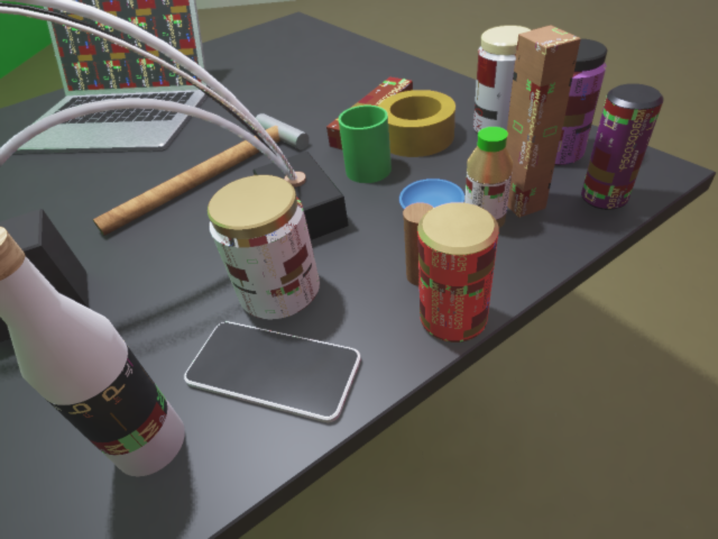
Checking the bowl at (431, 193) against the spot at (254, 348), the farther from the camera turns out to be the bowl at (431, 193).
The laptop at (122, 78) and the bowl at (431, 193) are 69.9 centimeters apart.
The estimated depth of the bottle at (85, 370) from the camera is 30.9 centimeters.
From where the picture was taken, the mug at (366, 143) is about 62.5 centimeters away.
